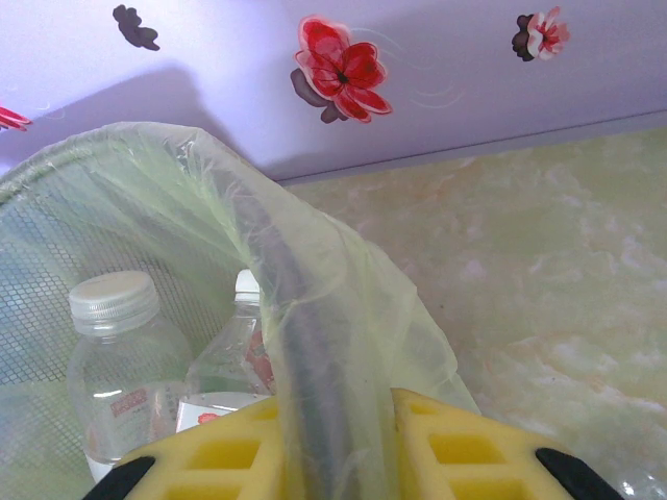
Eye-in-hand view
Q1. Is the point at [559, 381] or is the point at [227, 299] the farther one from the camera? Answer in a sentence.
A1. Comparing the point at [227, 299] and the point at [559, 381], the more distant object is the point at [559, 381].

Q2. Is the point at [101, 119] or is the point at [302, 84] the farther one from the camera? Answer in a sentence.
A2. Comparing the point at [302, 84] and the point at [101, 119], the more distant object is the point at [101, 119].

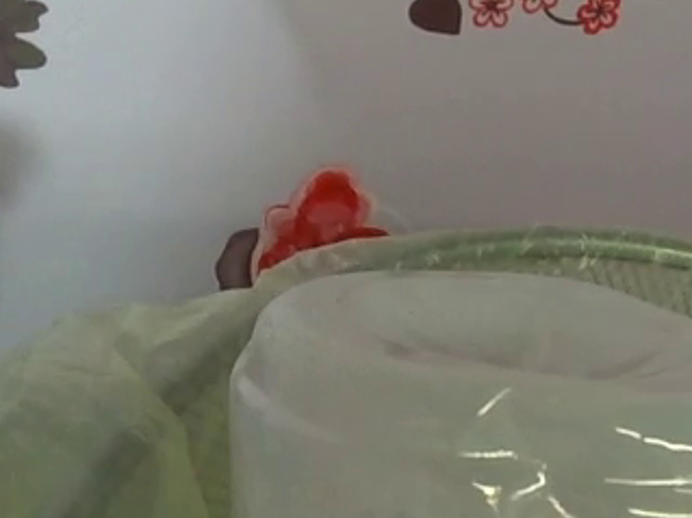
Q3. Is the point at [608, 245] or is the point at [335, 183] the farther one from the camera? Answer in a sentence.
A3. Comparing the point at [335, 183] and the point at [608, 245], the more distant object is the point at [335, 183].

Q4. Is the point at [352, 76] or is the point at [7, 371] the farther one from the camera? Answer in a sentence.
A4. Comparing the point at [7, 371] and the point at [352, 76], the more distant object is the point at [352, 76].

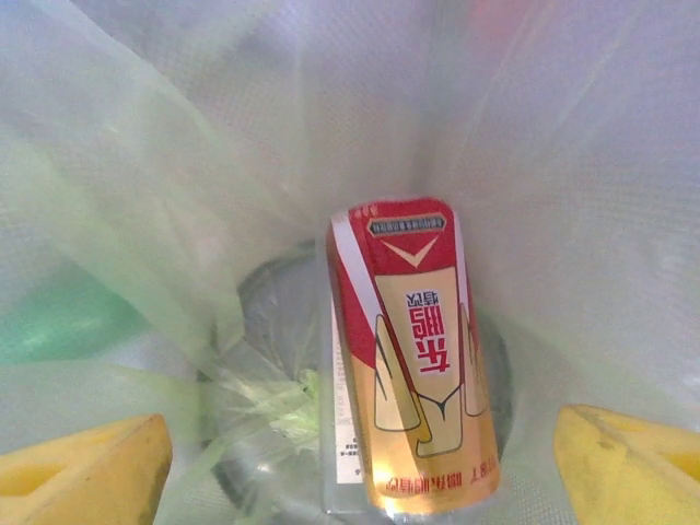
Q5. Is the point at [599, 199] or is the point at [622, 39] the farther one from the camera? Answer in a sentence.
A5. Comparing the point at [622, 39] and the point at [599, 199], the more distant object is the point at [599, 199].

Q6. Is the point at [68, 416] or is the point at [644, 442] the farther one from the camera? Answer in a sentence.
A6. Comparing the point at [644, 442] and the point at [68, 416], the more distant object is the point at [68, 416].

